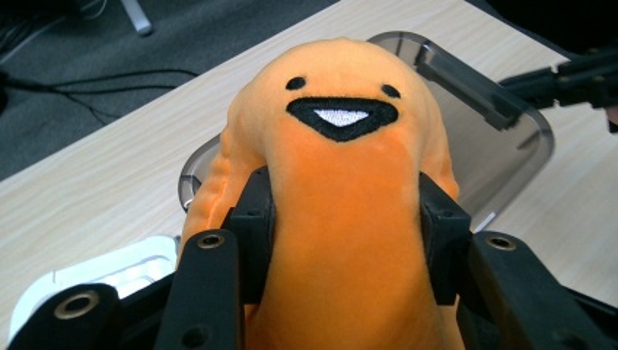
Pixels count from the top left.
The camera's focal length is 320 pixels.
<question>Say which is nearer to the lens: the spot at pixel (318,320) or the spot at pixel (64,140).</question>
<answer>The spot at pixel (318,320).</answer>
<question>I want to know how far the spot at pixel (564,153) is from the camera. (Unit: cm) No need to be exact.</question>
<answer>36cm.</answer>
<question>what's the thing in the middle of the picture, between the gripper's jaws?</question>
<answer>an orange plush toy</answer>
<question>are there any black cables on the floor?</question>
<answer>yes, there are some black cables on the floor.</answer>
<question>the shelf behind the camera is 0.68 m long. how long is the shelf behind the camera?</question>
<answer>0.68 m</answer>
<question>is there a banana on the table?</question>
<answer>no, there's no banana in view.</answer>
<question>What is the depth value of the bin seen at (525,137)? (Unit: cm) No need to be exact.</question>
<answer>23cm.</answer>
